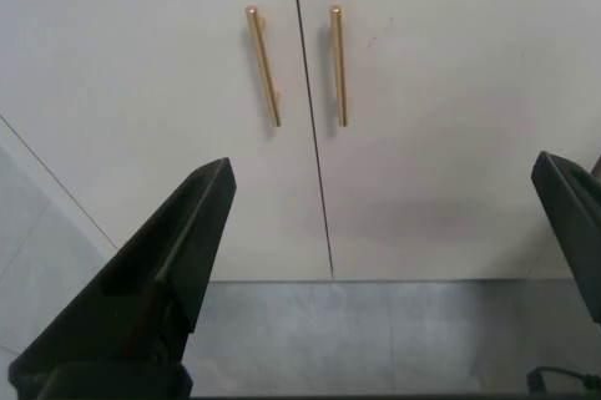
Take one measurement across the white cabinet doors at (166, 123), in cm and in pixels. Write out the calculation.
Actual size ≈ 38.4 cm
Edge pixels: (13, 130), (308, 118)
Size in the image = sqrt((308 - 13)^2 + (130 - 118)^2) = 295 px
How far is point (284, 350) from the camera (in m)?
0.839
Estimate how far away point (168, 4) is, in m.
0.389
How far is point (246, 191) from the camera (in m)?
0.613
